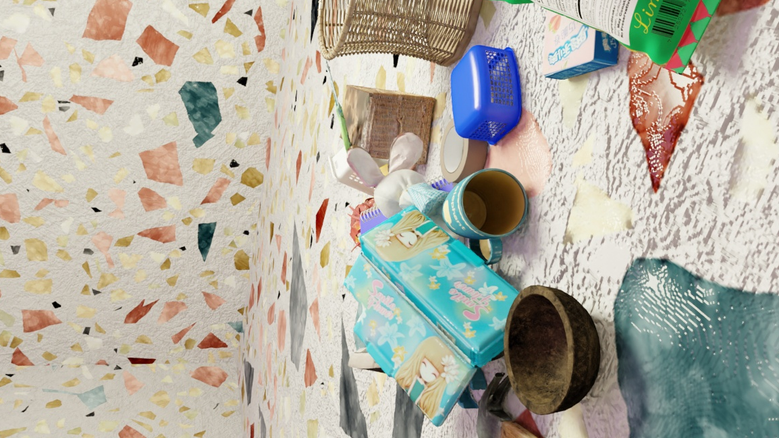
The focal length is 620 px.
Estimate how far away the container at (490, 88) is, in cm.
80.4
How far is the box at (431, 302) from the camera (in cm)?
73.3
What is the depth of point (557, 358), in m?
0.58
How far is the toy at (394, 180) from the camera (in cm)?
90.0
